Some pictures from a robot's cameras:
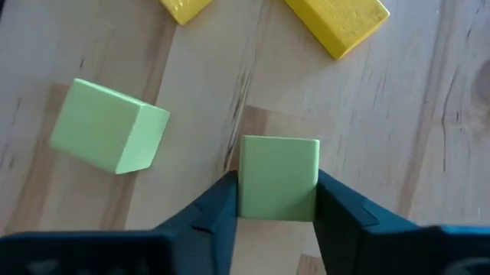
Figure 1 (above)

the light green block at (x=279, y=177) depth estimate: 0.091 m
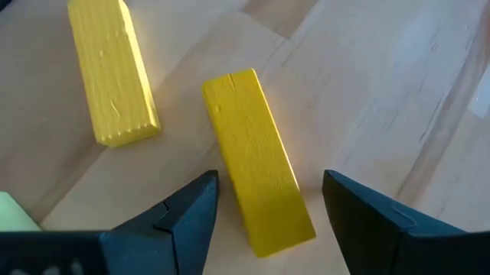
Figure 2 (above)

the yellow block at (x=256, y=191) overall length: 0.073 m
